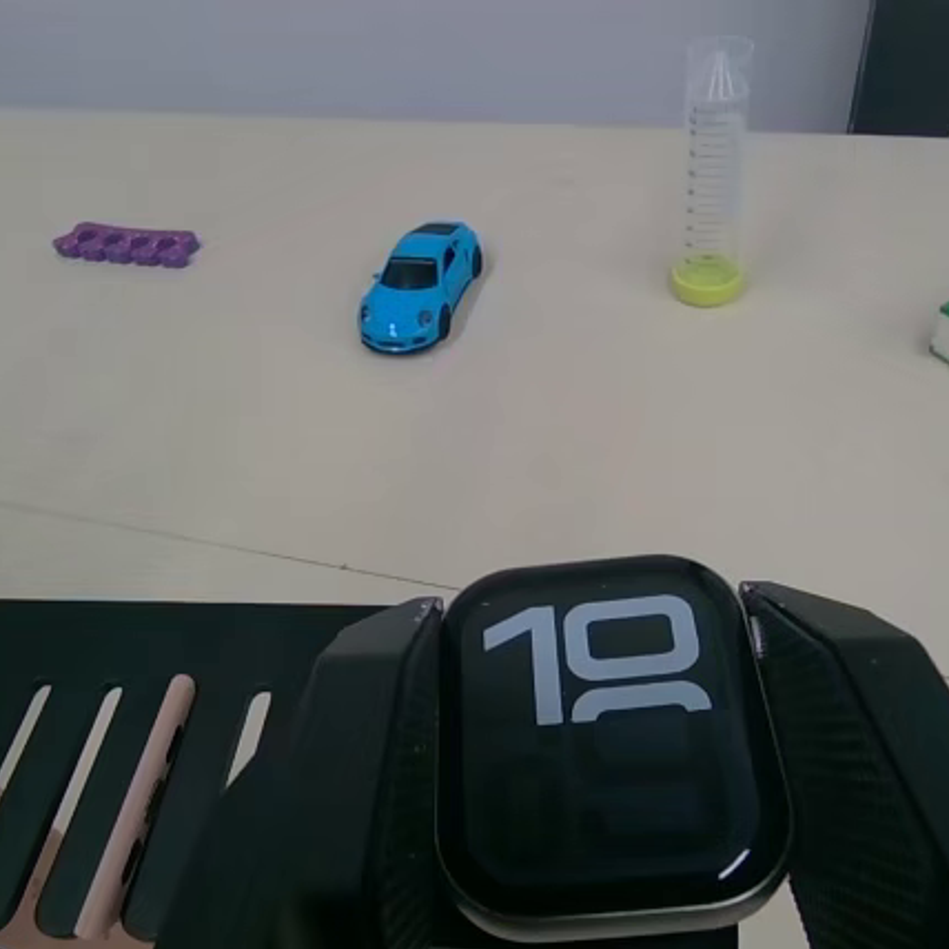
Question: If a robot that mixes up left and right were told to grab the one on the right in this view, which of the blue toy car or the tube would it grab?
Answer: The blue toy car

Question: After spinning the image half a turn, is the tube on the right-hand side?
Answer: No

